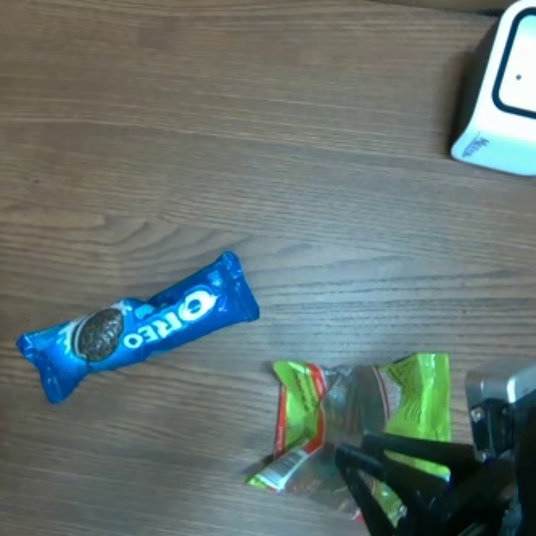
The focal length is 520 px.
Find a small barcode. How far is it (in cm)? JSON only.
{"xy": [276, 474], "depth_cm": 39.5}
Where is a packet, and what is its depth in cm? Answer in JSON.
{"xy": [340, 401], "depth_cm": 41.3}
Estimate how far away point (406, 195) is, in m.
0.478
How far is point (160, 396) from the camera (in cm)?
44.4
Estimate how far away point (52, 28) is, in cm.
50.9
